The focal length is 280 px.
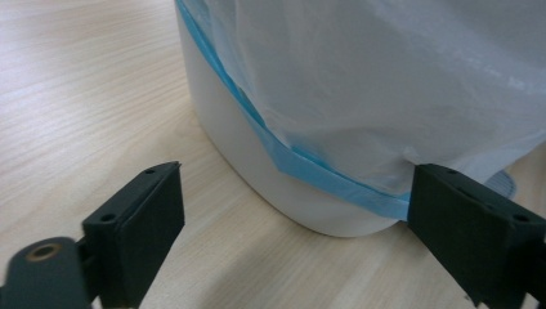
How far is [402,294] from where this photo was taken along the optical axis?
14.5cm

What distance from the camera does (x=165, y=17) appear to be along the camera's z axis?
30.2cm

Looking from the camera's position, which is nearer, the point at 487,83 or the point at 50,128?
the point at 487,83

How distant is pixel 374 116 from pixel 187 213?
11.9cm

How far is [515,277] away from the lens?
2.37 inches

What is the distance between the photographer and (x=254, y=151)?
0.479 ft

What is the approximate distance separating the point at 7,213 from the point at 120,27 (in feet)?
0.672

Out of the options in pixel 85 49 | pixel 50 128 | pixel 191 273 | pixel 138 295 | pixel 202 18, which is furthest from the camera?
pixel 85 49

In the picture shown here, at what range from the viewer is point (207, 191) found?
171 mm

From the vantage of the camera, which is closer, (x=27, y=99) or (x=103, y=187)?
(x=103, y=187)

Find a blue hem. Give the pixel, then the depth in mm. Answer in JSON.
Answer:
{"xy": [303, 162], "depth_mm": 105}

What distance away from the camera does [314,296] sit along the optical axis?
140mm

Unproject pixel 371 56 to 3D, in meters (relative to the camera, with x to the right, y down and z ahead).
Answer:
(0.026, -0.026, 0.073)

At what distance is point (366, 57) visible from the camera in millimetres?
74

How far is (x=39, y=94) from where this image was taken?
0.671 feet

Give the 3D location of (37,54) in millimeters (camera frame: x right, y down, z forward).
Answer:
(-199, -85, 235)

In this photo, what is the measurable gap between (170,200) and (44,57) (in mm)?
241

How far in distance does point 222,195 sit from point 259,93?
0.090 meters
